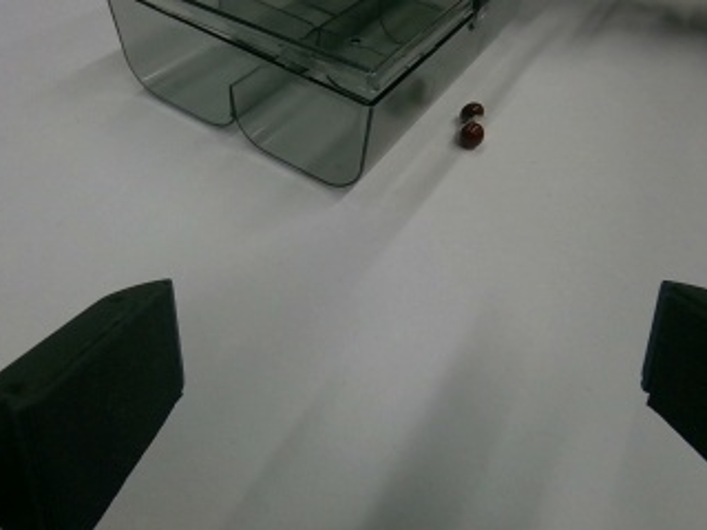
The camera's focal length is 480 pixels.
Query: Measure how far the spot at (392, 451) and the box at (310, 67) are from each other. I need it in m. Roughly is fine.
Result: 0.13 m
Query: The beads at (471, 124) or the box at (310, 67): which one is nearer the camera?
Result: The box
Query: How far is the spot at (392, 451) from me, looking through this camera? I need it in m. Roughly is fine.
Result: 0.14 m
Query: Can you tell how far the spot at (694, 336) is from the camera? I need it in m. Roughly is fine.
Result: 0.08 m
Query: Compute the depth of the spot at (138, 96) in camera coordinates. I need it in m. Roughly is fine.
Result: 0.22 m
